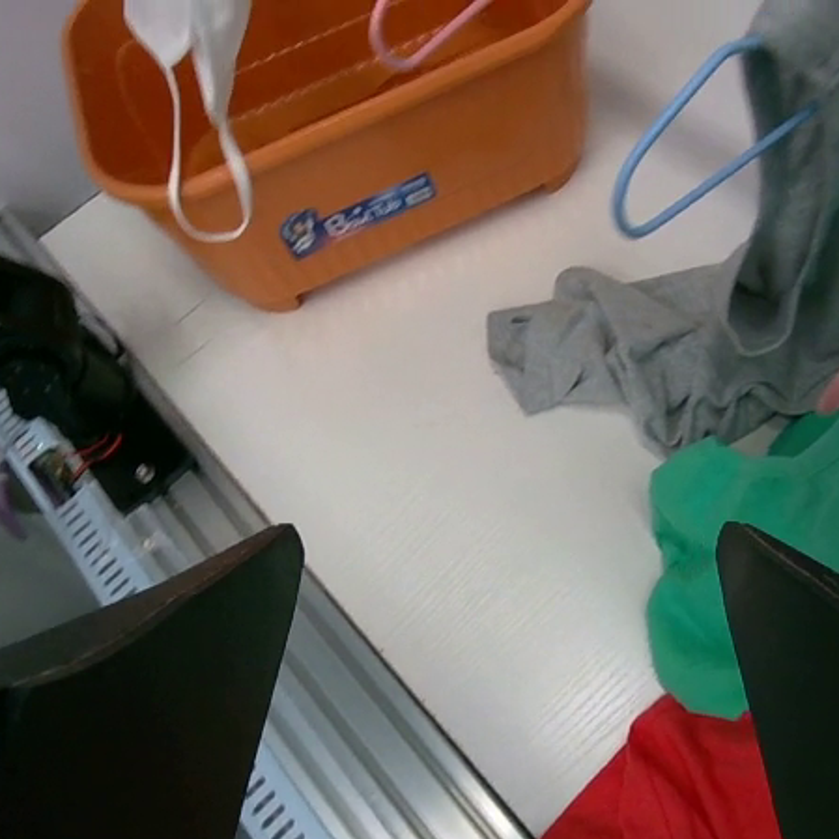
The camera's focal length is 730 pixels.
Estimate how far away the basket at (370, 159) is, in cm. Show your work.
True size ≈ 36.9 cm
Edge pixels: (83, 155), (580, 155)
Apparent size = 580 − 83 = 497 px
Depth = focal length × true size ÷ apparent size = 730 × 36.9 ÷ 497 = 54.2 cm
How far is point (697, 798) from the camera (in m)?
0.409
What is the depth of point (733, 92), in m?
0.650
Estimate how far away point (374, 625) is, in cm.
50.1
